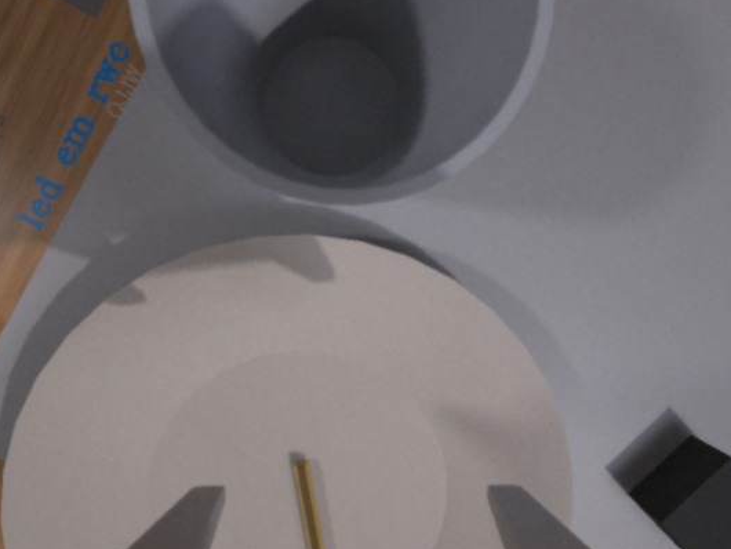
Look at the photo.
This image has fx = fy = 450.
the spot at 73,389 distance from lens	15.3 centimeters
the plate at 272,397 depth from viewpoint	17.2 centimeters
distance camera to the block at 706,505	18.0 centimeters
